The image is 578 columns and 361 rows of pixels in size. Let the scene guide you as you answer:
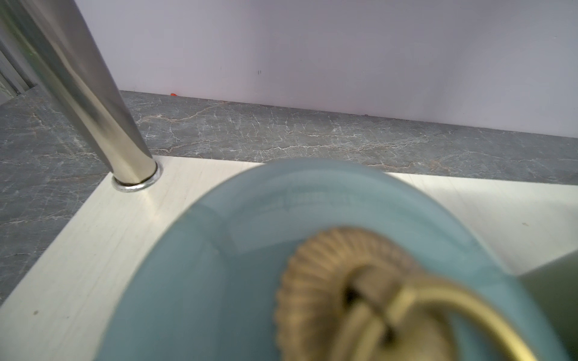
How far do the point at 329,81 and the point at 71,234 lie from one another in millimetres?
352

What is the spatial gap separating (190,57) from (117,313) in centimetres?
34.5

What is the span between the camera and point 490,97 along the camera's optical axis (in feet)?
1.175

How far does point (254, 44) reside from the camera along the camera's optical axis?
0.312 metres

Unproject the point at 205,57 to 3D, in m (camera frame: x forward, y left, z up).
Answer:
(0.324, 0.138, 0.181)

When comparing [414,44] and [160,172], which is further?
[414,44]

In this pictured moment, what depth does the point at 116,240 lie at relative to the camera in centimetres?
11.5

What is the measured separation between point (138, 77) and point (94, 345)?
0.385m

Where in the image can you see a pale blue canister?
(250,250)

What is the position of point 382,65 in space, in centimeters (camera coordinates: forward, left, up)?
(32.7, -14.6, 17.0)

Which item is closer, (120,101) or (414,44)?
(120,101)

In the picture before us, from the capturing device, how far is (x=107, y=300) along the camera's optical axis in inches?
3.79

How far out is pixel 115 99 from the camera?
0.111 meters

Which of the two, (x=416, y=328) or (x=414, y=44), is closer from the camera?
(x=416, y=328)

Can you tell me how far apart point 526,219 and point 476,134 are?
273 mm

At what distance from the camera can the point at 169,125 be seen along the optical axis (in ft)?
0.954

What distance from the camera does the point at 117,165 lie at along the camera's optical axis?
127 mm

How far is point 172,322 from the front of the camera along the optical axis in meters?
0.080
